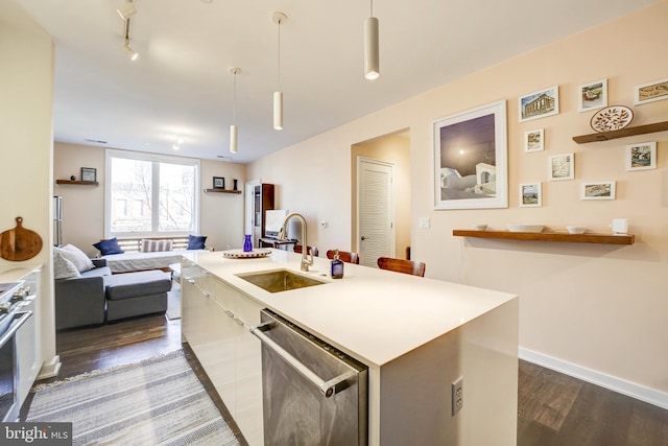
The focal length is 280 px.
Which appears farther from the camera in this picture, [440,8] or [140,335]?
[140,335]

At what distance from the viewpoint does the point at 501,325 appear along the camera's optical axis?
114cm

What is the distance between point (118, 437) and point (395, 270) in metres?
2.00

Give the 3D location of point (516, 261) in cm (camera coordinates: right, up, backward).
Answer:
(163, -35, -248)

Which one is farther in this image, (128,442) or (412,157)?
(412,157)

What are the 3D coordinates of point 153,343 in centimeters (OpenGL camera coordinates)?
(-179, -120, -276)

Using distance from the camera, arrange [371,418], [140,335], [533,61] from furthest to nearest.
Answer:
[140,335], [533,61], [371,418]

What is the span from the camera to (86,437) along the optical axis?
1578 mm

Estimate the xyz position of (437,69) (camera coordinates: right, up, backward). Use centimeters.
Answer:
(100, 148, -267)

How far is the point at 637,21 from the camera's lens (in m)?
1.89

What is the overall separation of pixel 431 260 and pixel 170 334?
2.95m

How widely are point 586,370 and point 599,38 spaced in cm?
249

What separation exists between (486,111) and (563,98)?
1.88 ft

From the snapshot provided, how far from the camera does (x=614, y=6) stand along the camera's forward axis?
1865mm

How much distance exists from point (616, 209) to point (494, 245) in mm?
872

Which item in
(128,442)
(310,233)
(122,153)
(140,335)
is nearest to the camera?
(128,442)

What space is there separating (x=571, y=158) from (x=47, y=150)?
160 inches

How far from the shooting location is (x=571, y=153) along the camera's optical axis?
217 centimetres

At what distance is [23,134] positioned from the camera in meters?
2.07

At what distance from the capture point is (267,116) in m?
3.94

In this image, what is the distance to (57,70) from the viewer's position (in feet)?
8.91

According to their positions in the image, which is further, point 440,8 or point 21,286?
point 440,8

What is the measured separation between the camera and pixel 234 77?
285cm
